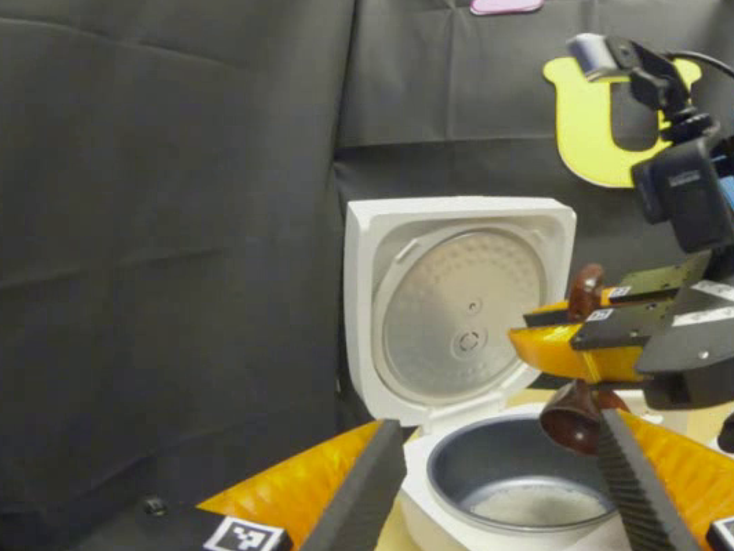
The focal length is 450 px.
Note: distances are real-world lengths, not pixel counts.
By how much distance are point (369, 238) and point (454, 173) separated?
680 mm

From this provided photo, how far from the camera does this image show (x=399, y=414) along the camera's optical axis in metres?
0.43

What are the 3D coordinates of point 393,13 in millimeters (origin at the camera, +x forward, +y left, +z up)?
(975, -25, 777)

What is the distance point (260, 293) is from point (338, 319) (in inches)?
9.98

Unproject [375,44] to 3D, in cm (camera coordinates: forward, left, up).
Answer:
(99.9, 1.2, 66.7)

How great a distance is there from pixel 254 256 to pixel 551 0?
0.96 metres

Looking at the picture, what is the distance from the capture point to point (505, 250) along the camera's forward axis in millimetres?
422

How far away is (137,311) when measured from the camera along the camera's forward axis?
28.00 inches

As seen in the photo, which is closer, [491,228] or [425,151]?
[491,228]

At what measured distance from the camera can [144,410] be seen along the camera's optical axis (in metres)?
0.71

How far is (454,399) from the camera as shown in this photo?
463 mm

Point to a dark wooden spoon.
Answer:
[571, 414]

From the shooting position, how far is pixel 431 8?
0.93 meters

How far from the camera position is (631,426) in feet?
0.38

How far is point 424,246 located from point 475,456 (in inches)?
11.03

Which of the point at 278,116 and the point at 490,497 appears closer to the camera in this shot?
the point at 490,497

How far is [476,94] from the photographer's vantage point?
2.962ft
